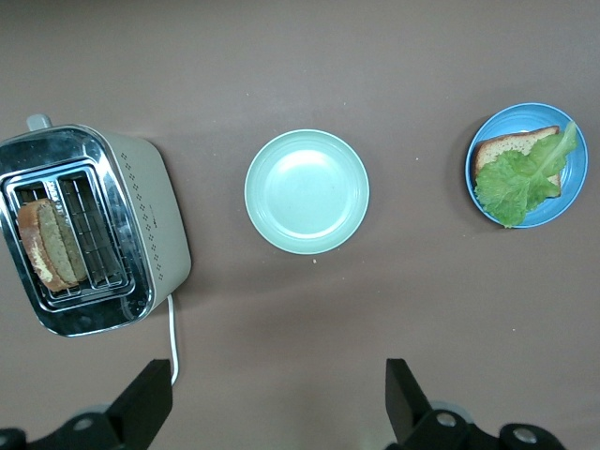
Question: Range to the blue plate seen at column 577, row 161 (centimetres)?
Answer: approximately 58.5 centimetres

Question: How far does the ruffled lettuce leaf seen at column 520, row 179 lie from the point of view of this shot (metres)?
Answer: approximately 0.559 metres

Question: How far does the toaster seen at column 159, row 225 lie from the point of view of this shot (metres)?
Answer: approximately 0.499 metres

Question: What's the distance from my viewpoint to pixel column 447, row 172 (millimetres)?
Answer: approximately 602 millimetres

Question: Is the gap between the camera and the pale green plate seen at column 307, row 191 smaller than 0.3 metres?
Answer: no

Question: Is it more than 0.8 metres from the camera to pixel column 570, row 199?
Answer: no

